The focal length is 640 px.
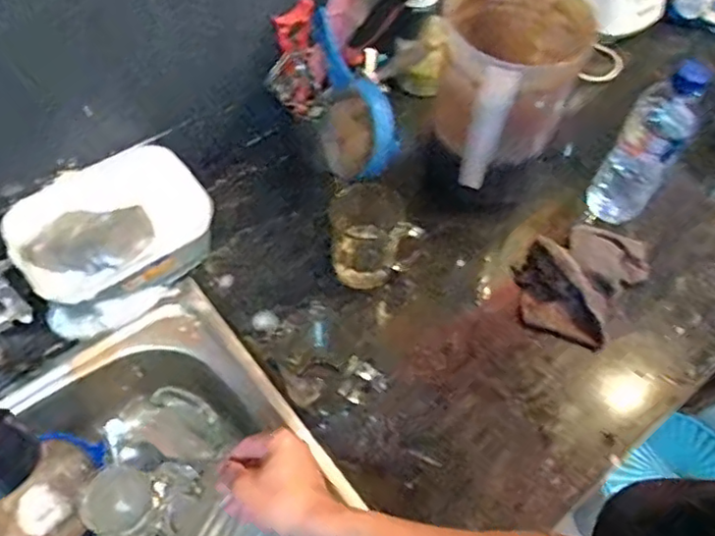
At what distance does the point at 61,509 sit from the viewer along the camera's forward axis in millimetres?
735

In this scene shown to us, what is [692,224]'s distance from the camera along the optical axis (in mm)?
827

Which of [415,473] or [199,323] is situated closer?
[415,473]

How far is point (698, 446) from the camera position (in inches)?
50.40

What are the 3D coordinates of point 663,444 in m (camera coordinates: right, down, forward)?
(0.627, 0.361, 1.291)

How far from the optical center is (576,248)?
2.390 ft

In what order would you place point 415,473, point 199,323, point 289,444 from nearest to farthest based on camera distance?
point 289,444, point 415,473, point 199,323

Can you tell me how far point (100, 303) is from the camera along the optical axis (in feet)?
2.283

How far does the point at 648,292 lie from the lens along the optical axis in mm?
762

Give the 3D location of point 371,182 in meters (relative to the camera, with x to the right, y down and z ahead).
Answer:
(0.016, -0.096, 0.711)

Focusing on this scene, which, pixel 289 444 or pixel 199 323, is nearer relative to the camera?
pixel 289 444

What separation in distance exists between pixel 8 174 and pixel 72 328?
176 millimetres

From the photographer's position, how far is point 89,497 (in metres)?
0.670

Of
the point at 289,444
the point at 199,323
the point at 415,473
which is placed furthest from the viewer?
the point at 199,323

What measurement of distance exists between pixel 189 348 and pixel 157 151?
23.2 centimetres

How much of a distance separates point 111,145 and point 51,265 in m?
0.151

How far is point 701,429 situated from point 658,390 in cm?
71.0

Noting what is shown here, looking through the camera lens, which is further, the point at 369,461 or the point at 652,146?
the point at 652,146

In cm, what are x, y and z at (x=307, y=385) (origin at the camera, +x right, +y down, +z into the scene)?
(-5.3, 12.5, 68.0)

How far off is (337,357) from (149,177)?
30.0 cm

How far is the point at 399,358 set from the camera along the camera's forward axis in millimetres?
714

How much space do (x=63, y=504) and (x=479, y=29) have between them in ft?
2.478

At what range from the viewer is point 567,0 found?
2.261 ft
